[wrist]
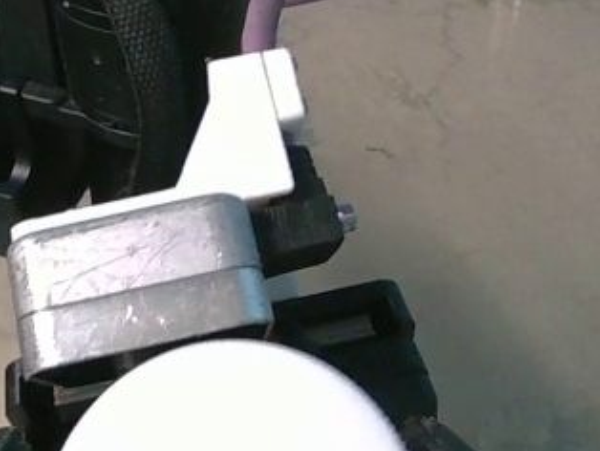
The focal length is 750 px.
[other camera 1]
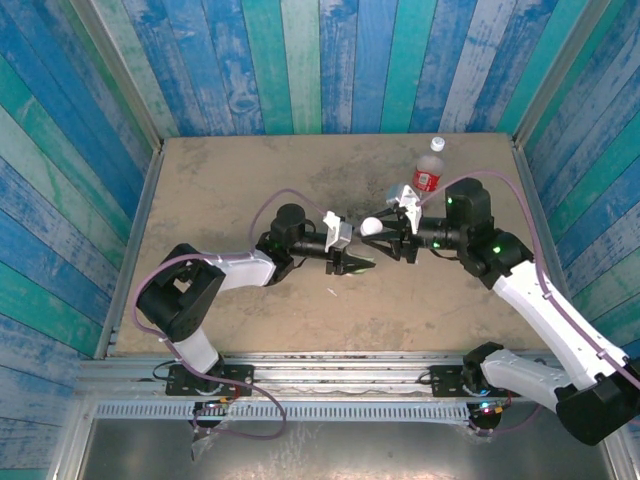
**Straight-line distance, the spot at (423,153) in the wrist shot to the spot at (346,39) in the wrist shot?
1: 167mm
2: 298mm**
1: 167mm

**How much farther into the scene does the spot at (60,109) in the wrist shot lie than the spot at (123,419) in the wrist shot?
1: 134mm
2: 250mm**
1: 134mm

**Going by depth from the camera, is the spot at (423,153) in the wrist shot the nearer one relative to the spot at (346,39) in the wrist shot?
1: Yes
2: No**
1: Yes

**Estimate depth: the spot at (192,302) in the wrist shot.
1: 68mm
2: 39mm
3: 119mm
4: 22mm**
3: 119mm

